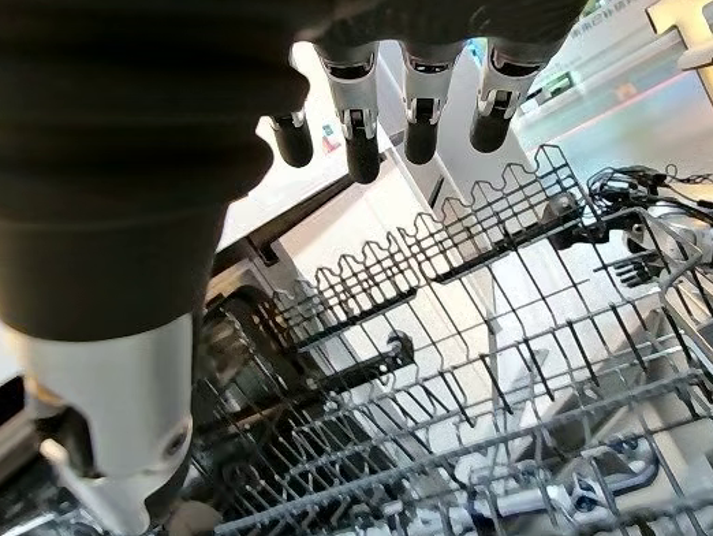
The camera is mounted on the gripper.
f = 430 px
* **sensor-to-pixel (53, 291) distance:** 2 inches.
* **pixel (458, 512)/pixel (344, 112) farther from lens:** Pixel (458, 512).
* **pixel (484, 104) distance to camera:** 6 inches.
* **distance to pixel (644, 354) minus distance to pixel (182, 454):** 10 inches.
